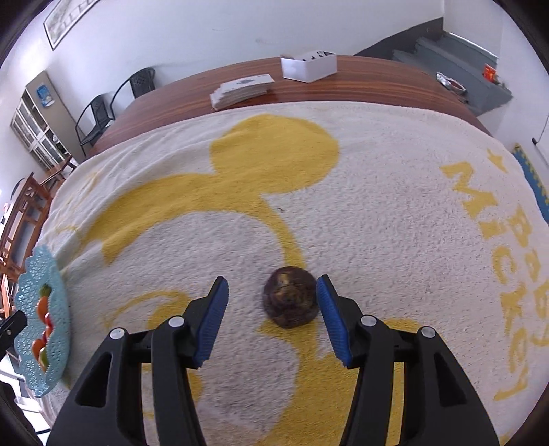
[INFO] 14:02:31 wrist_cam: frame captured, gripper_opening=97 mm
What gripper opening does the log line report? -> 97 mm
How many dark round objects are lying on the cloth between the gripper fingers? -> Just one.
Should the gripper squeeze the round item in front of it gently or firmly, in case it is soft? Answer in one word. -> Gently
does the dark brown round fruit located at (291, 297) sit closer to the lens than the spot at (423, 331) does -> No.
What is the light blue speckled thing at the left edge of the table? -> It is a bowl or dish with small colourful items in it.
